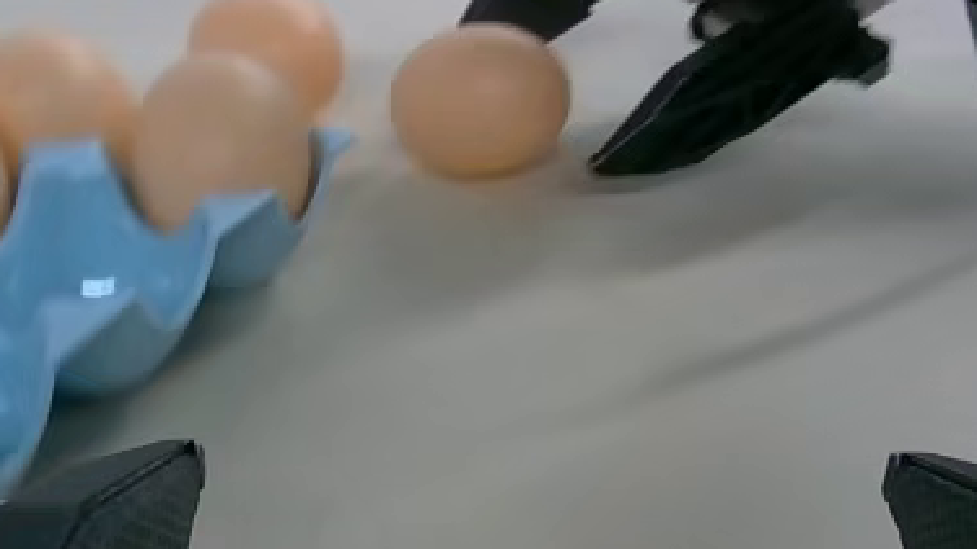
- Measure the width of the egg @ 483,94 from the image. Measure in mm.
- around 51 mm
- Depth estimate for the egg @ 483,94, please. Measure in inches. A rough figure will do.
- around 11 in
